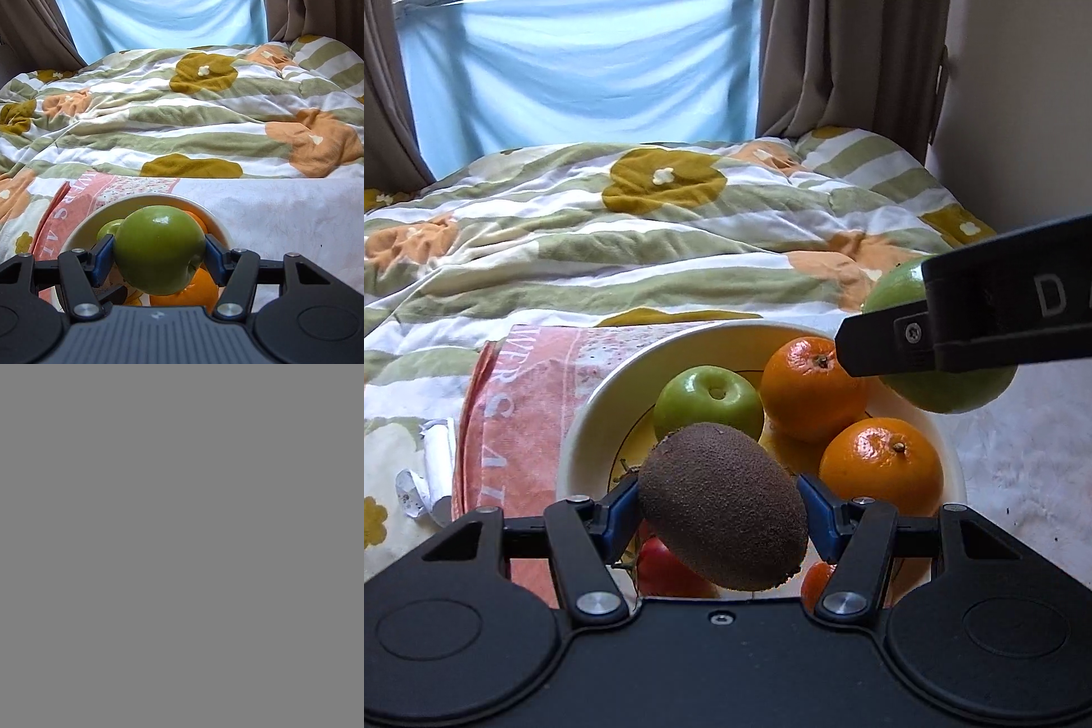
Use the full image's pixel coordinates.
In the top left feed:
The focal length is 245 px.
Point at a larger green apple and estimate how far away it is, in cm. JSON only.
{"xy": [158, 253], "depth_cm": 11.1}
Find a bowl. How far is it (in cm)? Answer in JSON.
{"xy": [84, 224], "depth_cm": 28.5}
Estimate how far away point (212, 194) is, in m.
0.31
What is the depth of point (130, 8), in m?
1.14
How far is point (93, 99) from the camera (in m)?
0.93
